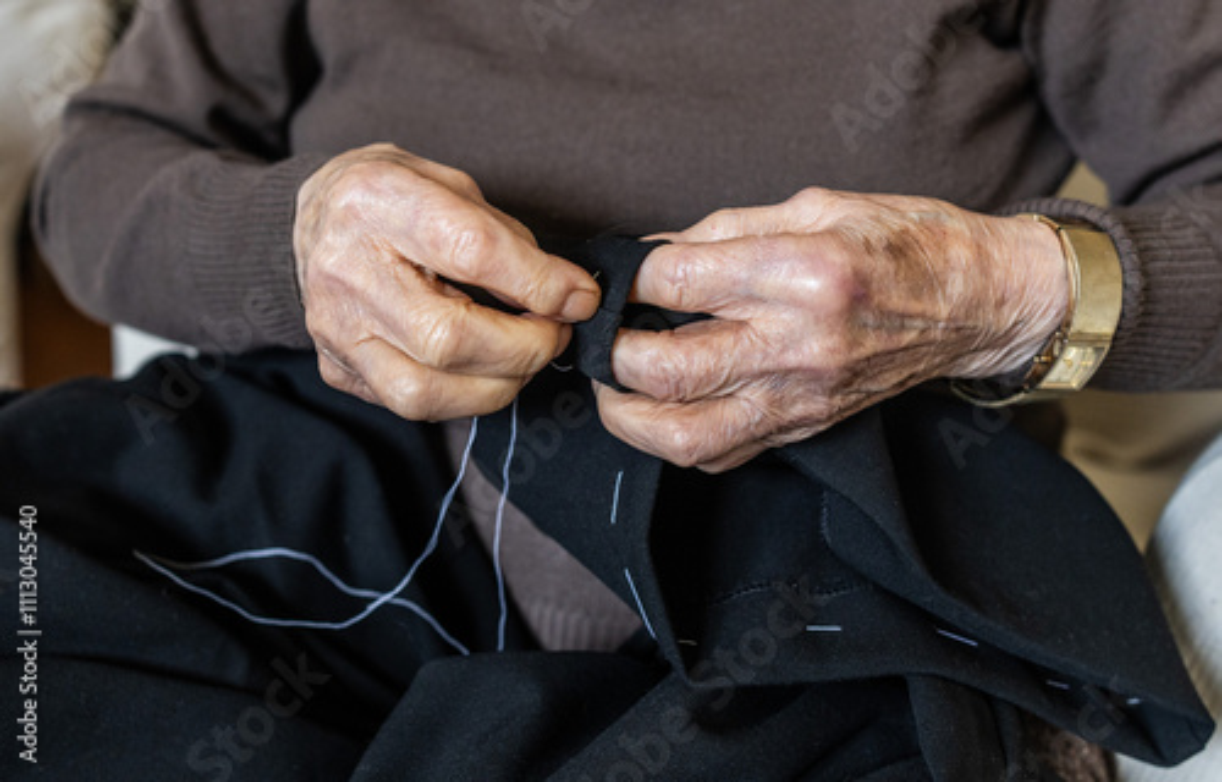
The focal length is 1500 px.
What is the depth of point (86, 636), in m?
0.463
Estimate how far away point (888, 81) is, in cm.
53.7
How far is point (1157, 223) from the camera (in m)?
0.498
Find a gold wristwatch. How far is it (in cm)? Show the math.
Position in the image: (1071, 331)
Endpoints: (1025, 401), (1110, 238)
Size in pixels = √((1110 − 1025)² + (401 − 238)²) = 184 px
Physical size ≈ 6.0 cm
Distance from the camera = focal length × physical size ÷ size in pixels = 1500 × 6.0 ÷ 184 = 48.9 cm
